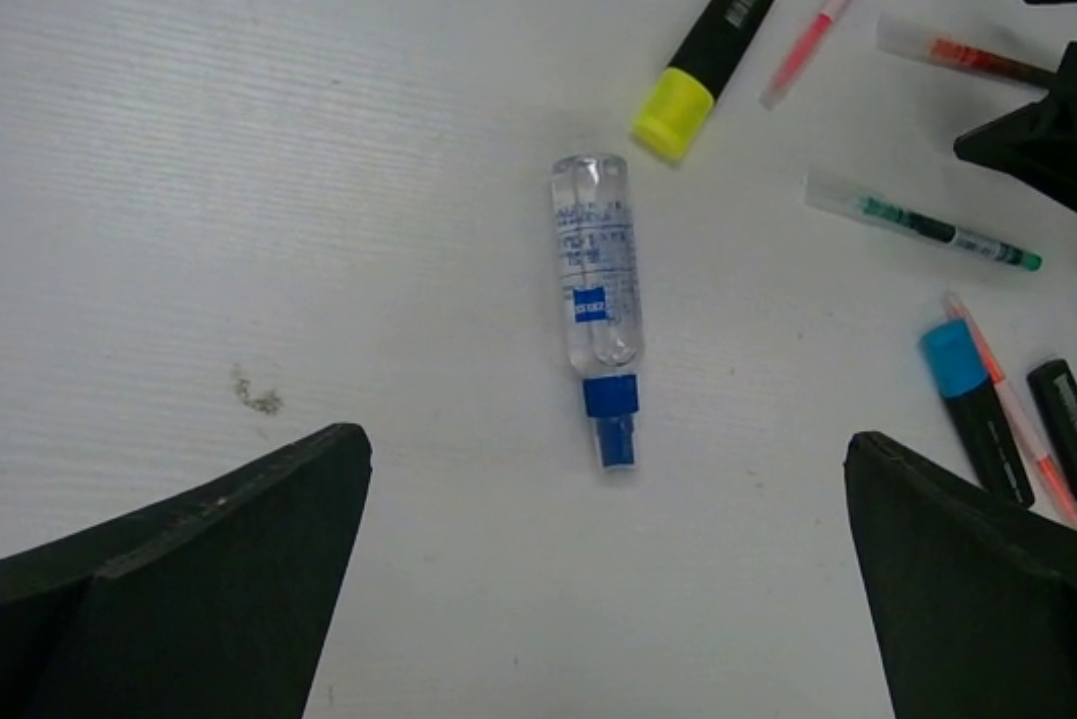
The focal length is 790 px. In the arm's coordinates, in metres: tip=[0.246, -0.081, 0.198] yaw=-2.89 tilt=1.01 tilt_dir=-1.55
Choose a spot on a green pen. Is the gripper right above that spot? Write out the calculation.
Green pen: at (845, 199)
Where the gripper would land: (463, 430)
Error right in the image ≈ 0.182 m
Error up in the image ≈ 0.112 m
Image right, in the arm's axes = (cos(yaw), sin(yaw)) = (cos(-2.89), sin(-2.89)) = (-0.969, -0.249)
Image up, in the arm's axes = (-sin(yaw), cos(yaw)) = (0.249, -0.969)
Move = error right · image right + error up · image up = 0.182 · (-0.969, -0.249) + 0.112 · (0.249, -0.969) = (-0.148, -0.154) m
Target = tip + move = (0.246, -0.081) + (-0.148, -0.154) = (0.098, -0.235) m
Distance to move = √((-0.148)² + (-0.154)²) = 0.214 m
Lined up (within 0.02 m)? 0.214 ≥ 0.02, so no
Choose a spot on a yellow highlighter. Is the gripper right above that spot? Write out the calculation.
Yellow highlighter: at (691, 86)
Where the gripper would land: (463, 430)
Error right in the image ≈ 0.092 m
Error up in the image ≈ 0.151 m
Image right, in the arm's axes = (cos(yaw), sin(yaw)) = (cos(-2.89), sin(-2.89)) = (-0.969, -0.249)
Image up, in the arm's axes = (-sin(yaw), cos(yaw)) = (0.249, -0.969)
Move = error right · image right + error up · image up = 0.092 · (-0.969, -0.249) + 0.151 · (0.249, -0.969) = (-0.052, -0.169) m
Target = tip + move = (0.246, -0.081) + (-0.052, -0.169) = (0.194, -0.250) m
Distance to move = √((-0.052)² + (-0.169)²) = 0.177 m
Lined up (within 0.02 m)? 0.177 ≥ 0.02, so no
